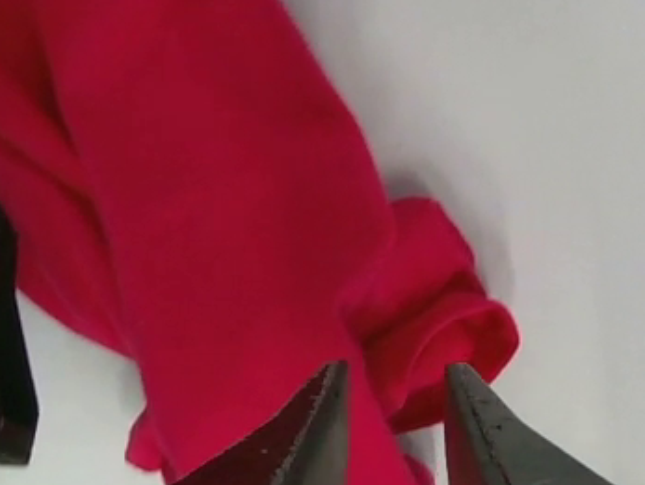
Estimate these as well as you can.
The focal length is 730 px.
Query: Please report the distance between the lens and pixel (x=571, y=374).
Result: Approximately 10.9 in.
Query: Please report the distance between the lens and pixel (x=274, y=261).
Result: Approximately 8.2 in.
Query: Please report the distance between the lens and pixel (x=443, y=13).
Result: Approximately 9.1 in.
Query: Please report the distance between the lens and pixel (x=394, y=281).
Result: Approximately 9.0 in.
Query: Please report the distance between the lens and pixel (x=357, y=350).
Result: Approximately 8.3 in.
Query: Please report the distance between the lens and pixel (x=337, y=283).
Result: Approximately 8.1 in.
